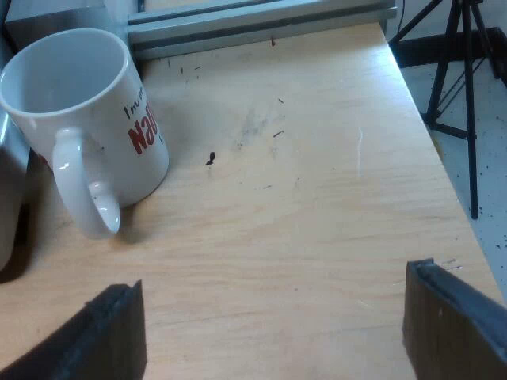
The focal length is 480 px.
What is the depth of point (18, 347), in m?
0.291
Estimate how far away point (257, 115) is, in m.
0.390
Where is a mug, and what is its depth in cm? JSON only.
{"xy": [79, 111], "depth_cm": 27.4}
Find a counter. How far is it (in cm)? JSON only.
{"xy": [317, 198], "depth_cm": 33.4}
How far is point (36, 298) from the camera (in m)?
0.310
